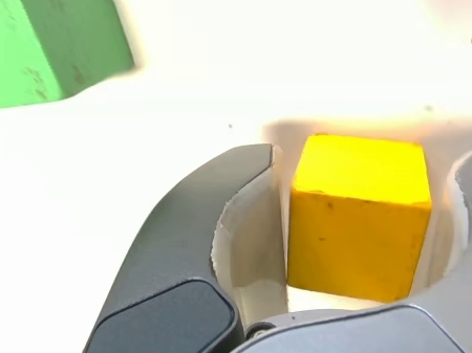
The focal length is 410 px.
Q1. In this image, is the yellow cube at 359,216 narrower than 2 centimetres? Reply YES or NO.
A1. NO

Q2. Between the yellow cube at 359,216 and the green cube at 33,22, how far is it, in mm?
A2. Approx. 102 millimetres

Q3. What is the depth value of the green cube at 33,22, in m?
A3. Approx. 0.109 metres

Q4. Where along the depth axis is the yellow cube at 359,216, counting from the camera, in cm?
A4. Approx. 11.1 centimetres

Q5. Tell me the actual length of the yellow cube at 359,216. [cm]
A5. Approx. 5.4 centimetres

